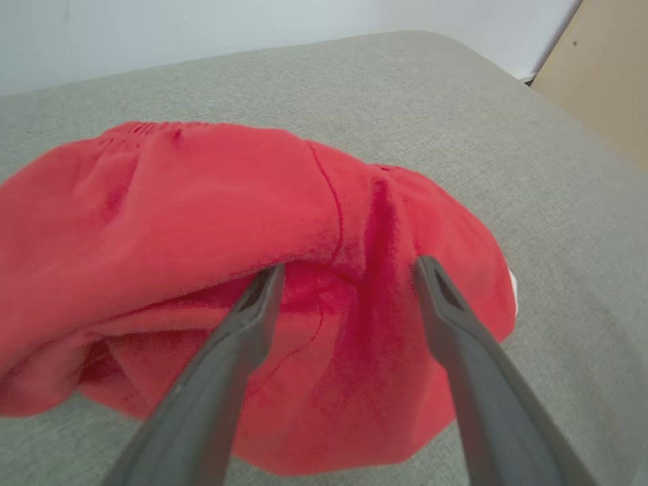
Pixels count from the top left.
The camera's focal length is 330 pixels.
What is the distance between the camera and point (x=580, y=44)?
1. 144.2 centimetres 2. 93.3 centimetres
2. 93.3 centimetres
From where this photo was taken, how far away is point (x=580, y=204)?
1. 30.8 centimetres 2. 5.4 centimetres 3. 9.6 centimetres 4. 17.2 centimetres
1. 30.8 centimetres
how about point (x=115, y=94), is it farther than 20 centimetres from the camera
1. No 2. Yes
2. Yes
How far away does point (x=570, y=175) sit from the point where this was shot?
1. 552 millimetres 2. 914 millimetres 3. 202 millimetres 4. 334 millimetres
4. 334 millimetres
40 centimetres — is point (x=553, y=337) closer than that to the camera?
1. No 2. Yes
2. Yes
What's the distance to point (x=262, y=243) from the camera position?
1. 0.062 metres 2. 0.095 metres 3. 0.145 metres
2. 0.095 metres
